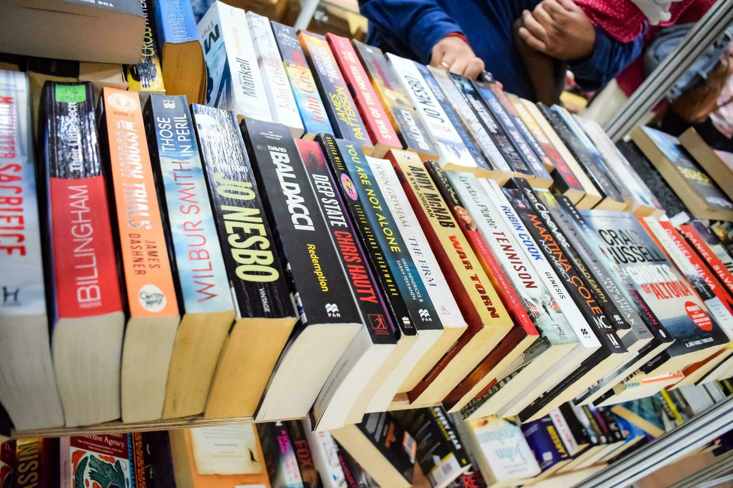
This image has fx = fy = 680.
The span of the black book spine at (240, 218) from edge to edge is four centimetres.
From one end to the other, the orange book spine at (137, 210) is roughly eighteen centimetres.
Measured along its longest side, the blue book spine at (187, 207) is about eighteen centimetres.
